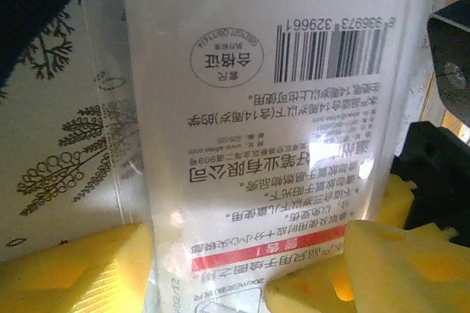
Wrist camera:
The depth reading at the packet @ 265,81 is 8.0 centimetres.
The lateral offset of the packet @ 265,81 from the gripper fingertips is 0.4 centimetres right.
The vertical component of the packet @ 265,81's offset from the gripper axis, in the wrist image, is 4.4 centimetres up.
